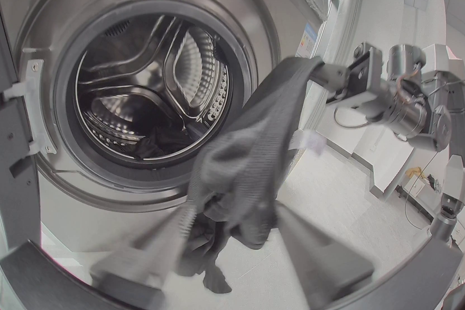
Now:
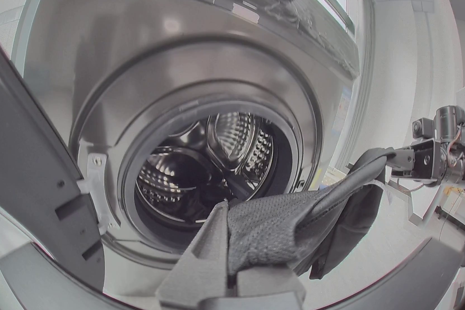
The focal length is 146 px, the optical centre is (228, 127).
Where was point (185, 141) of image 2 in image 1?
[145, 83]
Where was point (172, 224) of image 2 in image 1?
[119, 160]
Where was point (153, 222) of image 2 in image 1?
[95, 153]
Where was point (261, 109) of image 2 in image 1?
[205, 16]
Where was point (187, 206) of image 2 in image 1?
[140, 146]
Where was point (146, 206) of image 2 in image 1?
[89, 136]
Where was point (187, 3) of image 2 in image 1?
out of view
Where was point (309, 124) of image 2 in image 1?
[264, 50]
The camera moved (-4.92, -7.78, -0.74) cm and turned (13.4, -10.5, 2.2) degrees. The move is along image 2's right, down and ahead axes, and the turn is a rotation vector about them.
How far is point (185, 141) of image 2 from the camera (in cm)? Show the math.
Same point in image 1: (145, 83)
Lens distortion: too large to triangulate
Depth ≈ 46.6 cm
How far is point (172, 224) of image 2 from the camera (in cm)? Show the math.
Same point in image 1: (119, 160)
Lens distortion: too large to triangulate
Depth ≈ 27.0 cm
